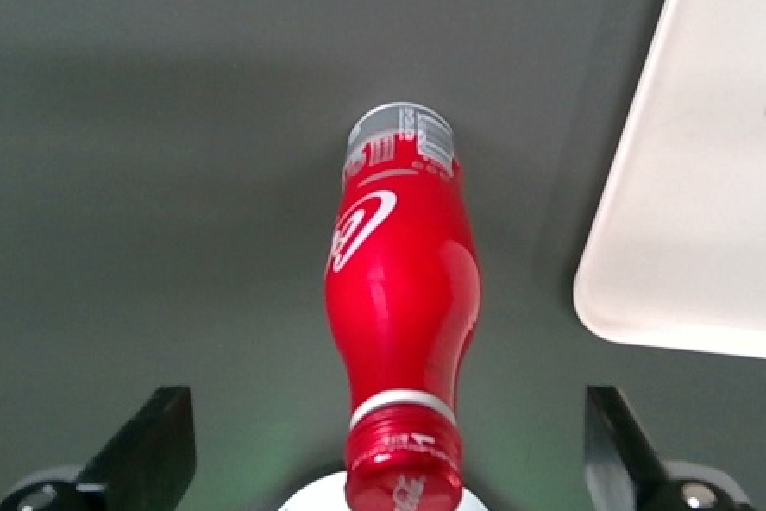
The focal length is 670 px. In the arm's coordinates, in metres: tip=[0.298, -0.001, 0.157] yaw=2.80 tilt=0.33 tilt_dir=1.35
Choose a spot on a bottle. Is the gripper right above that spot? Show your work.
Bottle: at (402, 280)
Going straight down, the gripper lands at: (383, 306)
Error right in the image ≈ 0.005 m
Error up in the image ≈ 0.003 m
Image right, in the arm's axes = (cos(yaw), sin(yaw)) = (cos(2.80), sin(2.80)) = (-0.942, 0.335)
Image up, in the arm's axes = (-sin(yaw), cos(yaw)) = (-0.335, -0.942)
Move = error right × image right + error up × image up = 0.005 × (-0.942, 0.335) + 0.003 × (-0.335, -0.942) = (-0.006, -0.001) m
Goal = tip + move = (0.298, -0.001) + (-0.006, -0.001) = (0.292, -0.002) m
Distance to move = √((-0.006)² + (-0.001)²) = 0.006 m
Lined up (within 0.02 m)? 0.006 < 0.02, so yes
